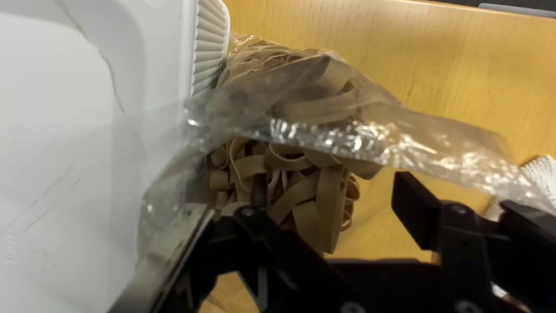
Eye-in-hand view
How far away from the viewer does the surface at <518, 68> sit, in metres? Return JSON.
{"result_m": 0.350}
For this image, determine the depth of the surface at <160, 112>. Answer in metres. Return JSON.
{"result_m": 0.181}
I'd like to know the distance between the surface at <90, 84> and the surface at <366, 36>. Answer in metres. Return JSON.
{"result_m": 0.267}
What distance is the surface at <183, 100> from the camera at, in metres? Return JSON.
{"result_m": 0.181}
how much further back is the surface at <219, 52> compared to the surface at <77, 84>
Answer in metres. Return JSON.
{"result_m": 0.108}
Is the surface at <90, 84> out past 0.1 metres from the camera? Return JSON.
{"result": true}
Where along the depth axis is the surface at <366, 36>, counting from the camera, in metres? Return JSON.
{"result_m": 0.334}
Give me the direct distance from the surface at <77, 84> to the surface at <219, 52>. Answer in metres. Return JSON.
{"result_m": 0.134}
